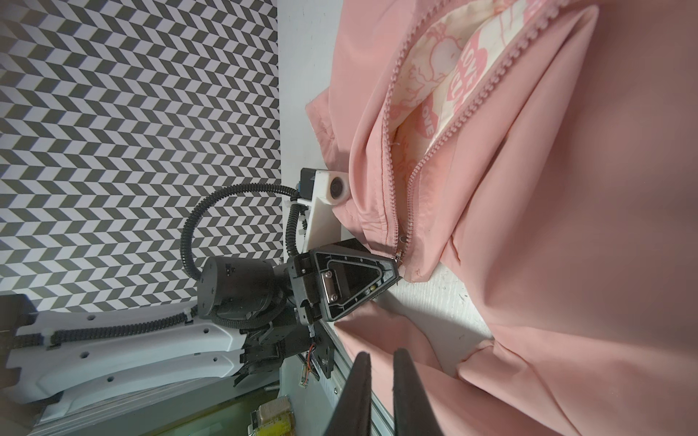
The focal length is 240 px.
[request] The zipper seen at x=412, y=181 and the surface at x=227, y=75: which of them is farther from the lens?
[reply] surface at x=227, y=75
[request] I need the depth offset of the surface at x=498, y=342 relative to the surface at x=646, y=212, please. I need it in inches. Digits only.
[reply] 2.6
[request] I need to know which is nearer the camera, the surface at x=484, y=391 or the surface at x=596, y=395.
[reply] surface at x=596, y=395
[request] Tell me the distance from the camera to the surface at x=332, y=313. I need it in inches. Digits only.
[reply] 8.9
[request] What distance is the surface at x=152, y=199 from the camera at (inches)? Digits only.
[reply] 22.0
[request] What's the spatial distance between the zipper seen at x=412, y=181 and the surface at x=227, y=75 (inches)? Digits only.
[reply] 25.3
